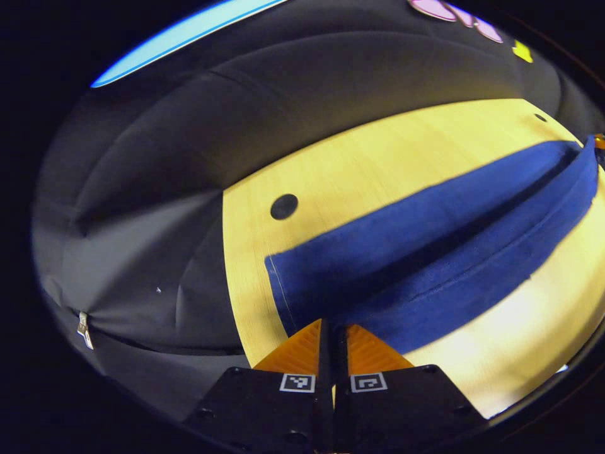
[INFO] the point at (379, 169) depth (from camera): 29 centimetres.
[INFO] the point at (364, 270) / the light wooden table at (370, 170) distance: 18 centimetres.
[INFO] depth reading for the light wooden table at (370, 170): 29 centimetres.
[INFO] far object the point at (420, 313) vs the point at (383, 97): The point at (383, 97).
